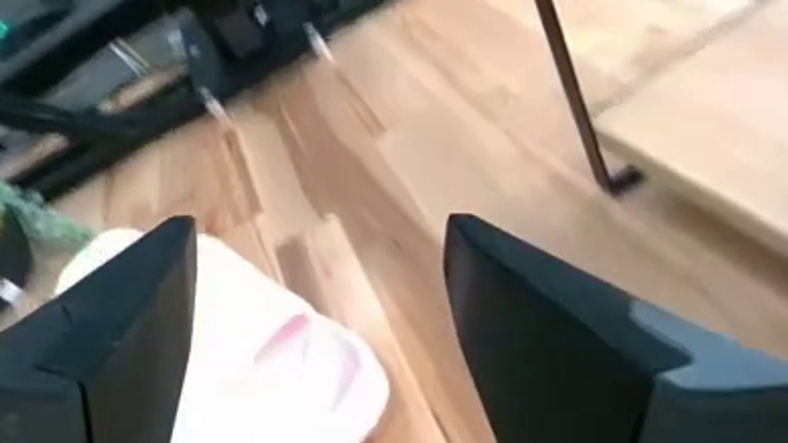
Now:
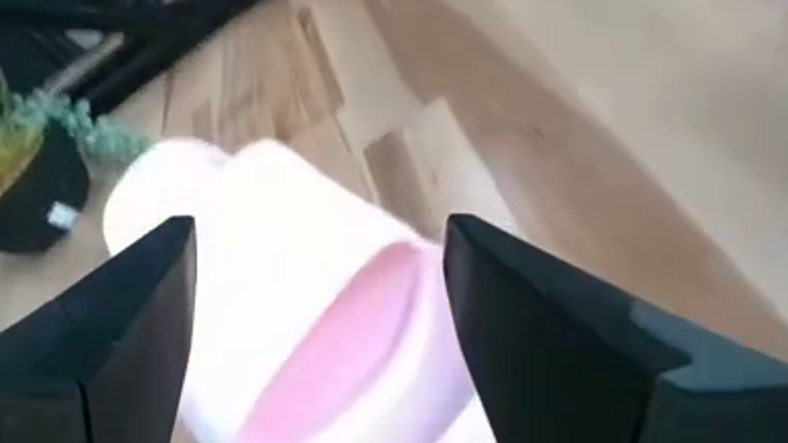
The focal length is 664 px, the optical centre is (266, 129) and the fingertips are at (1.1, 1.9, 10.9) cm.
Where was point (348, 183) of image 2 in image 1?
[264, 271]
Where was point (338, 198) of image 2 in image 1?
[261, 281]
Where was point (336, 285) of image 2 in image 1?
[258, 343]
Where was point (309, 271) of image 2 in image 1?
[240, 332]
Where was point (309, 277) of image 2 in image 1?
[239, 336]
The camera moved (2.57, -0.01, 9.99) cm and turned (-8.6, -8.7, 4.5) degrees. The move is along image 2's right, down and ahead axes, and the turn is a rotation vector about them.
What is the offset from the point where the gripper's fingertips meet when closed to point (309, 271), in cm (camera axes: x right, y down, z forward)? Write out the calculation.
Same point in image 1: (240, 332)
Lens distortion: small
Without the rotation = (240, 332) rotated by (8.6, 8.7, -4.5) degrees = (352, 225)
Disparity in y = 225 - 271 = -46 px
Pixels from centre = 225 - 129 = 96 px
Depth = (focal length * move down - pixels from centre * move ahead) / disparity = (664 * (-0.01) - 96 * 9.99) / (-46) = (-6.64 - 959.04) / (-46) = -965.68 / (-46) = 21.0 cm
Right of the camera = (x - centre x) * depth / focal length = (309 - 266) * 21.0 / 664 = 1.4 cm
Down from the camera = (y - centre y) * depth / focal length = (271 - 129) * 21.0 / 664 = 4.5 cm
Offset = (right, down, depth) - fingertips = (1.4, 4.5, 21.0) - (1.1, 1.9, 10.9) = (0.3, 2.6, 10.1) cm
Is that point where the fingertips would close? no
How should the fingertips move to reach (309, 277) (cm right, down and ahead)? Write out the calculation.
Same point in image 1: (239, 336)
Lens distortion: small
Without the rotation = (239, 336) rotated by (8.6, 8.7, -4.5) degrees = (352, 229)
Disparity in y = 229 - 277 = -48 px
Pixels from centre = 229 - 129 = 100 px
Depth = (focal length * move down - pixels from centre * move ahead) / disparity = (664 * (-0.01) - 100 * 9.99) / (-48) = (-6.64 - 999) / (-48) = -1005.64 / (-48) = 21.0 cm
Right of the camera = (x - centre x) * depth / focal length = (309 - 266) * 21.0 / 664 = 1.4 cm
Down from the camera = (y - centre y) * depth / focal length = (277 - 129) * 21.0 / 664 = 4.7 cm
Offset = (right, down, depth) - fingertips = (1.4, 4.7, 21.0) - (1.1, 1.9, 10.9) = (0.3, 2.8, 10.1) cm
Is that point where the fingertips would close? no
